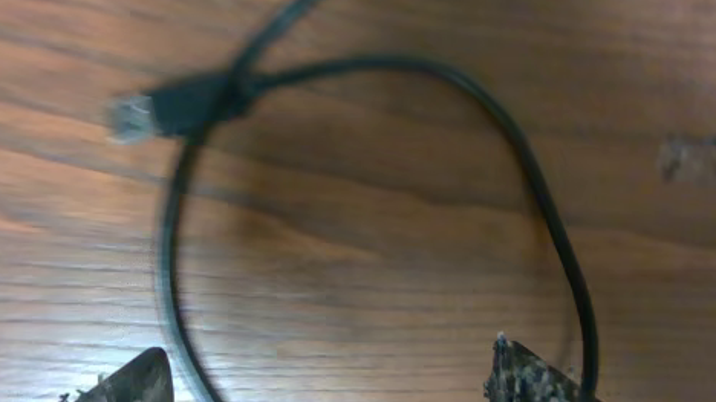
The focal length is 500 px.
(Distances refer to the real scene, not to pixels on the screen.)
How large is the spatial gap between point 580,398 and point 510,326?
0.097 m

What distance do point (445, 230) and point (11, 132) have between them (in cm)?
13.6

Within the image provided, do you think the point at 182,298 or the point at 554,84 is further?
the point at 554,84

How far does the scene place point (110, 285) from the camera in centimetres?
14.2

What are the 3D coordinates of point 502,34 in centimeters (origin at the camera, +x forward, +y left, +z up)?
(17.2, -4.8, 5.6)

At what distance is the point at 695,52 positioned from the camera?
0.187 meters

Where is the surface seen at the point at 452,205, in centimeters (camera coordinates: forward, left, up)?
(16.5, -3.0, -0.2)

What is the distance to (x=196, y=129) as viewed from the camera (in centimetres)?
15.0

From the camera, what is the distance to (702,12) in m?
0.188

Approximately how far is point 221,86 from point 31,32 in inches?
2.26

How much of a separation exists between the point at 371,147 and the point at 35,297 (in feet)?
0.363

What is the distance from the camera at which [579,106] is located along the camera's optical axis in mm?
176

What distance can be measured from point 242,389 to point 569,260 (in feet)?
0.379

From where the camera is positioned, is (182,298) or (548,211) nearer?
(182,298)

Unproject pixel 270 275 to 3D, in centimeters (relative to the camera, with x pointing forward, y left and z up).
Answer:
(15.1, 2.7, -2.3)

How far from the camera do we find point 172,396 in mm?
94

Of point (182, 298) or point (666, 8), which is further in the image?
point (666, 8)

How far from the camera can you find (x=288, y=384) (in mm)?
150

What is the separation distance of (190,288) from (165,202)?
0.027 metres

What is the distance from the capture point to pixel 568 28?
0.177 m

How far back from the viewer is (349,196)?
6.22 inches
